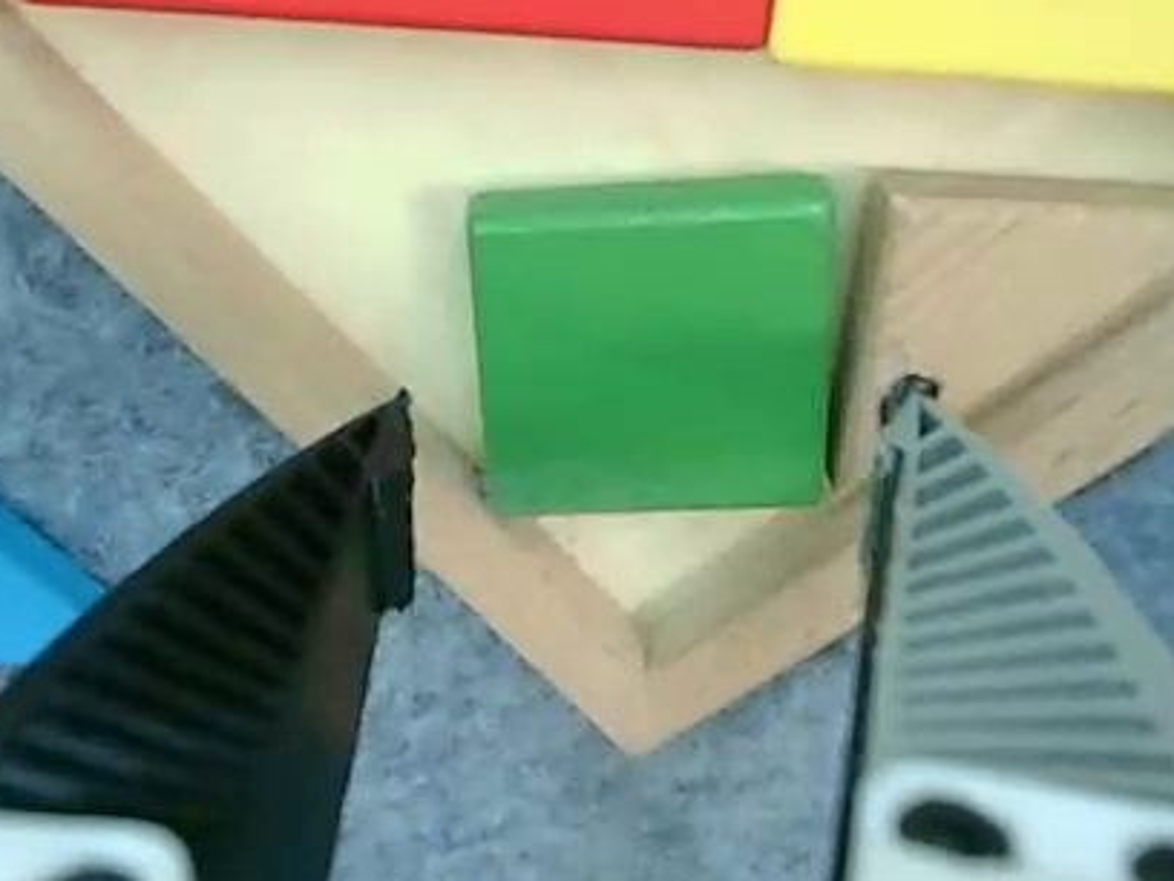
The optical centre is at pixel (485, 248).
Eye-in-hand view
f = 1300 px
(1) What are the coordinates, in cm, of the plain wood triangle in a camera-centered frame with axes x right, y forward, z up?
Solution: (5.3, 12.8, -0.2)
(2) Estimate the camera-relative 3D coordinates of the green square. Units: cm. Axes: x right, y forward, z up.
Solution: (1.7, 13.1, -0.8)
